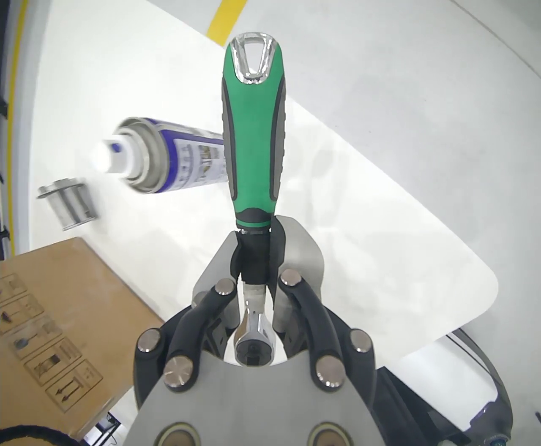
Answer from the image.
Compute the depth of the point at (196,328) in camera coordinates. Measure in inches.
I'd say 2.6 in.
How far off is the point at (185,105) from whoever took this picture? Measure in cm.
About 19.5 cm from the camera.
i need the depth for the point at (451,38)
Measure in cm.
Roughly 50.7 cm.
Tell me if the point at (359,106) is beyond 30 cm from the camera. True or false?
true
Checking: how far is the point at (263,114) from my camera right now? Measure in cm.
8.4 cm, roughly.
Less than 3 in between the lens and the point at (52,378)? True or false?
false
